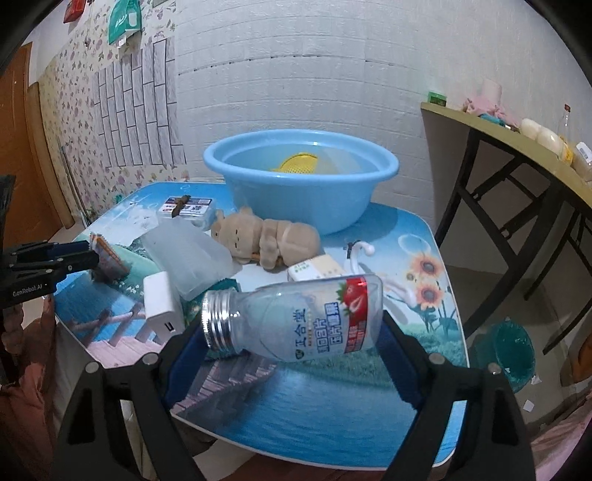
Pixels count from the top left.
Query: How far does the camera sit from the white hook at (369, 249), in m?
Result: Approx. 0.191 meters.
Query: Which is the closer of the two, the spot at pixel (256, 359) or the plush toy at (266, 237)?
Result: The spot at pixel (256, 359).
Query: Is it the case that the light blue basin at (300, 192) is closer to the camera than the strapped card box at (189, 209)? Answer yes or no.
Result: Yes.
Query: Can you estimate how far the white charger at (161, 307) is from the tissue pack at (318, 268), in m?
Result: Approx. 0.135 meters.
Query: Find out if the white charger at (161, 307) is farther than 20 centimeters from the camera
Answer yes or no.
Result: No.
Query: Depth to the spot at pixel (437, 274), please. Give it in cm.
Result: Approx. 22.9 centimeters.
